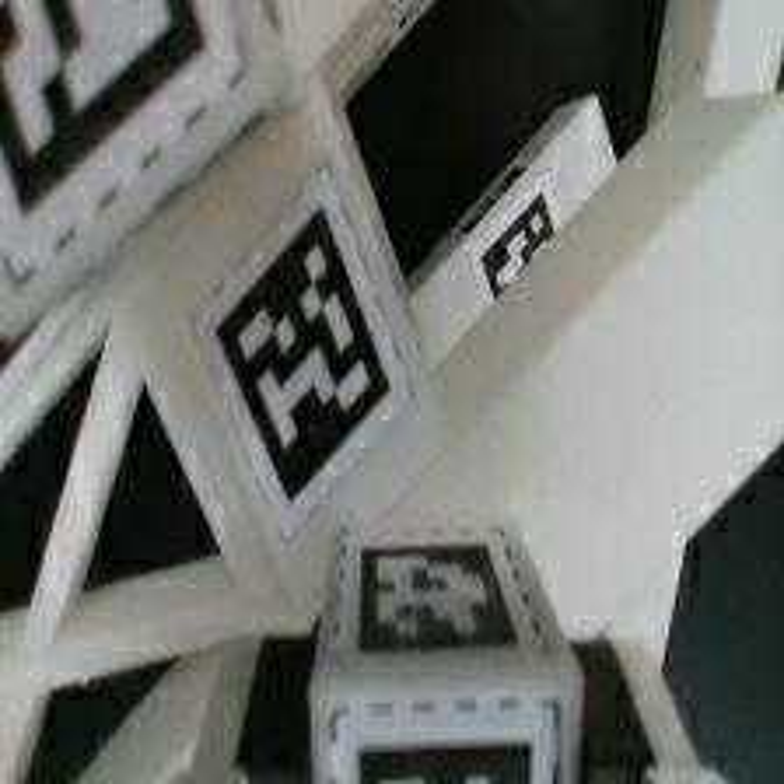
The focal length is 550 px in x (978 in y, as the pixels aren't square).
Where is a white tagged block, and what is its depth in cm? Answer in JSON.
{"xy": [299, 337], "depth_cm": 9.1}
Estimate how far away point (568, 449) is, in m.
0.096
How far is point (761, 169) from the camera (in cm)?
9.0
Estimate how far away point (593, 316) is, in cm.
9.3
